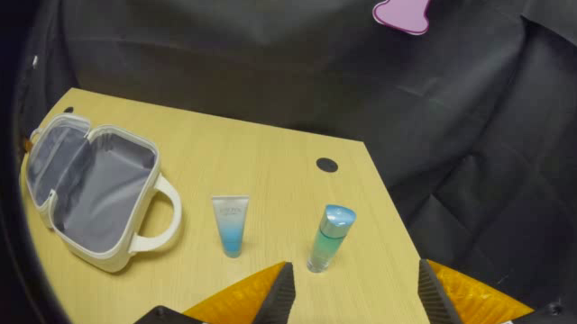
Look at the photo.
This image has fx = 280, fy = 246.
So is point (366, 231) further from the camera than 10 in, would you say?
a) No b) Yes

b

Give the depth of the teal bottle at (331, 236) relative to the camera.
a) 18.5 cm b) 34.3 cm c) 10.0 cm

b

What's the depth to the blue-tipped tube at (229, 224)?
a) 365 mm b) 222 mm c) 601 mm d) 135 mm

a

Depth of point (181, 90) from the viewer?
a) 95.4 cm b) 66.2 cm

b

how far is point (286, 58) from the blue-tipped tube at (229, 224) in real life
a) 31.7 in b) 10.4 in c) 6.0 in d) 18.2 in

d

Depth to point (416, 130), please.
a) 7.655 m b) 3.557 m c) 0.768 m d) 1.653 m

c

